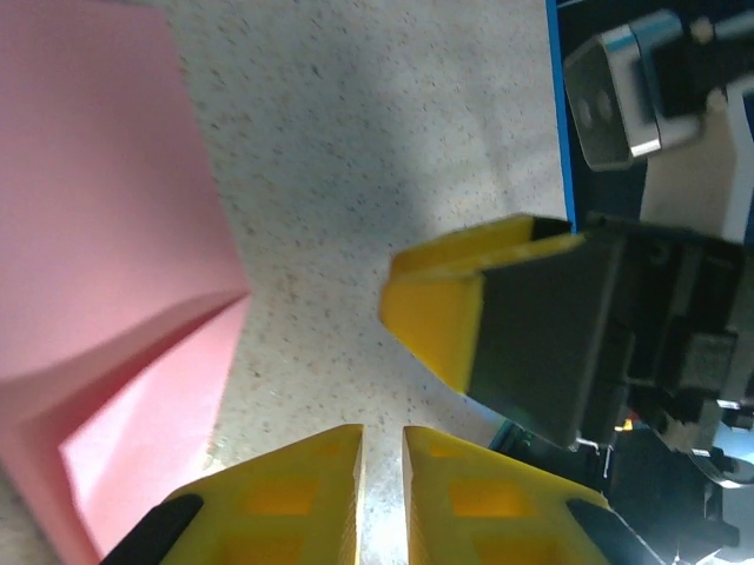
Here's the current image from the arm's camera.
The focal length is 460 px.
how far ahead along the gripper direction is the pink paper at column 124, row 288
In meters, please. 0.062 m
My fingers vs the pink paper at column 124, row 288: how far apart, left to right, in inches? 3.3 in to the left
